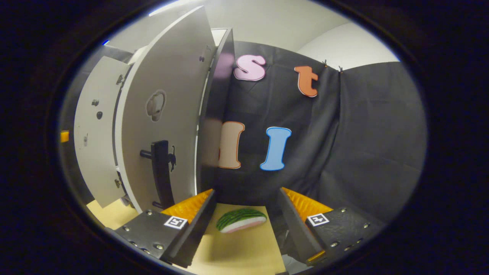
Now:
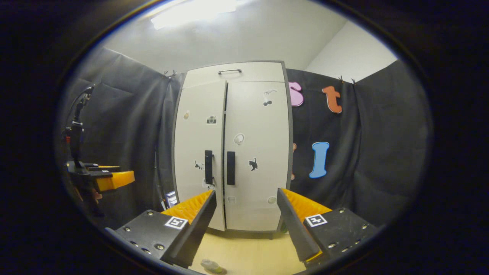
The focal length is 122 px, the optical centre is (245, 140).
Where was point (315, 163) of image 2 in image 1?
[269, 153]
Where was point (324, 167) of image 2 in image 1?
[281, 160]
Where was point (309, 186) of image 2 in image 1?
[259, 180]
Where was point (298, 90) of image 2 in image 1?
[261, 64]
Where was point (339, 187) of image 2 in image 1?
[301, 185]
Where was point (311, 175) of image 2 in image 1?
[262, 166]
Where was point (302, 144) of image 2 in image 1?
[253, 126]
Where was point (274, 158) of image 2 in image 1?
hidden
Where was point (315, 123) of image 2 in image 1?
[276, 104]
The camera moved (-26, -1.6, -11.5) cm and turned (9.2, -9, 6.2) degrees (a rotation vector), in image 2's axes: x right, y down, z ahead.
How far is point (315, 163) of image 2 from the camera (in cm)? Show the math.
Match in image 1: (269, 153)
Lens distortion: too large to triangulate
Estimated depth: about 83.2 cm
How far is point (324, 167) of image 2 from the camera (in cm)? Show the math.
Match in image 1: (281, 160)
Lens distortion: too large to triangulate
Estimated depth: about 82.4 cm
